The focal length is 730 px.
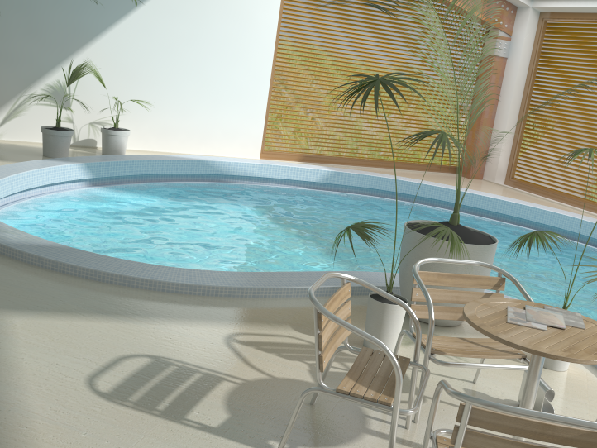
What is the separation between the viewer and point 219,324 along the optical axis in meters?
4.61

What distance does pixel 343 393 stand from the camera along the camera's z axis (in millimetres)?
3087

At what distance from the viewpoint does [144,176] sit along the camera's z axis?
394 inches

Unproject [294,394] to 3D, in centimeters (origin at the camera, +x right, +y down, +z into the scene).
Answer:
(-2, 89, 381)

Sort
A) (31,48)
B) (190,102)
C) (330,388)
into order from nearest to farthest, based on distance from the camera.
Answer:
1. (330,388)
2. (31,48)
3. (190,102)

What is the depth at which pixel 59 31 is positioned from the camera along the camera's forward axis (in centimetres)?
1003

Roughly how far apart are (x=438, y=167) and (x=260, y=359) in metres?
9.98

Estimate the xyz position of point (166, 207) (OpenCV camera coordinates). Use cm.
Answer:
(-158, -20, 876)

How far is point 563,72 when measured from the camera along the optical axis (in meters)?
12.5

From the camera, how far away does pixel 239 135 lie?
11.6 metres

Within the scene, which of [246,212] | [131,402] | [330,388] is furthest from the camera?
[246,212]

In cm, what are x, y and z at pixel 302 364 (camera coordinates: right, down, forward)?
(2, 81, 419)

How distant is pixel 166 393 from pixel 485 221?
8023mm

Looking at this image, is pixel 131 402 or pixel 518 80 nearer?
pixel 131 402

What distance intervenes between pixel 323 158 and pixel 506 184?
11.1ft

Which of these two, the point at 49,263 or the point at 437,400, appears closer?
the point at 437,400

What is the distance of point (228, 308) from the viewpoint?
4.91m

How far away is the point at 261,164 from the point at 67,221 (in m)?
4.05

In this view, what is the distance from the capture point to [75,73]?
958 centimetres

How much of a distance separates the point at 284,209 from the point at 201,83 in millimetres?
2749

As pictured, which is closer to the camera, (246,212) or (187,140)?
(246,212)

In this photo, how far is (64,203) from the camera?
26.8ft

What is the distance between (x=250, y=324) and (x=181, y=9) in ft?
23.6
